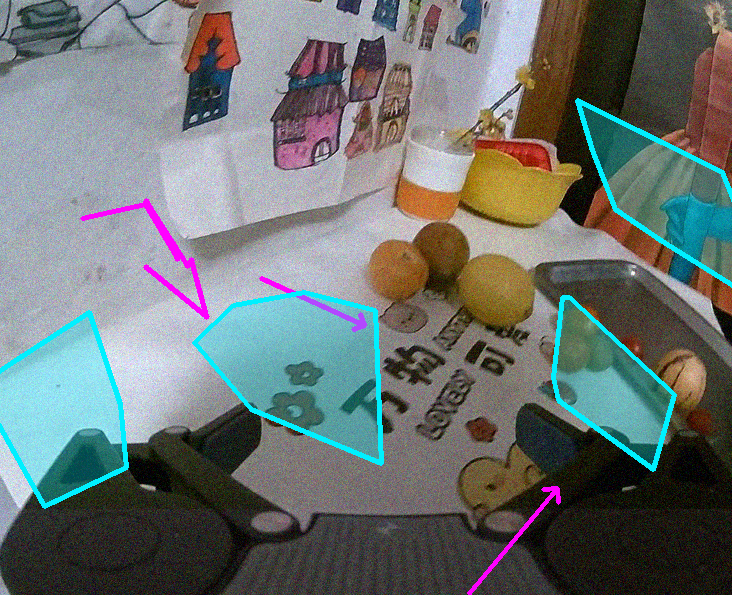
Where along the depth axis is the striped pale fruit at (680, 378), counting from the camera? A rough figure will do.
23 centimetres
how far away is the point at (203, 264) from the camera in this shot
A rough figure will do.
29 centimetres
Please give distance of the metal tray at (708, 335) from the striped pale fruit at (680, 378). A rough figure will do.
19 centimetres
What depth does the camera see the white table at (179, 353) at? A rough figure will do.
22 centimetres
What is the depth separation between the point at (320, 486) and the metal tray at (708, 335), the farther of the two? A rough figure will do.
16 centimetres
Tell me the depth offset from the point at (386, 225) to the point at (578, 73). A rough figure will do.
12 centimetres
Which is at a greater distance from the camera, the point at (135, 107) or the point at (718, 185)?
the point at (718, 185)
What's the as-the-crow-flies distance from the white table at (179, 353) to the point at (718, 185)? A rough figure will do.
100 centimetres
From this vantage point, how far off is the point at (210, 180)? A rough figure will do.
25 centimetres
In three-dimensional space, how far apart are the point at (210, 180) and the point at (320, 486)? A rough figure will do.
21 centimetres
